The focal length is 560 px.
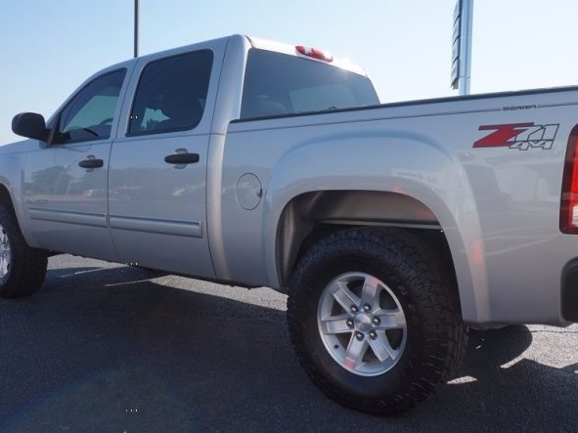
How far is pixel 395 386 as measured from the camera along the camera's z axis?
8.35ft

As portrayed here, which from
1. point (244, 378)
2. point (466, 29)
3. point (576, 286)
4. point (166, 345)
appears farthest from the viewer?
point (466, 29)

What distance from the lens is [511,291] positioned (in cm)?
230

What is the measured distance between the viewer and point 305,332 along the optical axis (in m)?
2.88

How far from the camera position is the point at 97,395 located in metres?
2.98

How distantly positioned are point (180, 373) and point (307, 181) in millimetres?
1370

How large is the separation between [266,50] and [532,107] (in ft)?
6.70

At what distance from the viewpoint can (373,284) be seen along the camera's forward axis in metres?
2.70

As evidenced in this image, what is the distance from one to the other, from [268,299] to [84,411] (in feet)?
8.02

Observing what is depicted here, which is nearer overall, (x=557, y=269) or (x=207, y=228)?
(x=557, y=269)

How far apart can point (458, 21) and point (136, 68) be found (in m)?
2.89

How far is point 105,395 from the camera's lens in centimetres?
297

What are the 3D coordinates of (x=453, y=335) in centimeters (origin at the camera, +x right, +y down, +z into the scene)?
(72, 53, 244)

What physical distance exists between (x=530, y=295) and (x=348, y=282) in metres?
0.90

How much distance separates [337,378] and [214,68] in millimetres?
2046

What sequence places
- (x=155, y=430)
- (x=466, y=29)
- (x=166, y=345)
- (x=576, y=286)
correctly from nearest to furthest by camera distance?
(x=576, y=286), (x=155, y=430), (x=166, y=345), (x=466, y=29)

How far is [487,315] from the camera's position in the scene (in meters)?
2.36

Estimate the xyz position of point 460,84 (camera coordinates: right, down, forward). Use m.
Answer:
(1.56, -1.21, 5.05)

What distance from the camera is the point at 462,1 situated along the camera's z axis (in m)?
4.94

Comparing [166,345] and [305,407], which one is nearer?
[305,407]

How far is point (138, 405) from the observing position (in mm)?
2854

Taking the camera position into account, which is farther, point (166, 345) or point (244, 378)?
point (166, 345)

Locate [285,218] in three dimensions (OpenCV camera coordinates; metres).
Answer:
(-0.02, 0.01, 3.06)
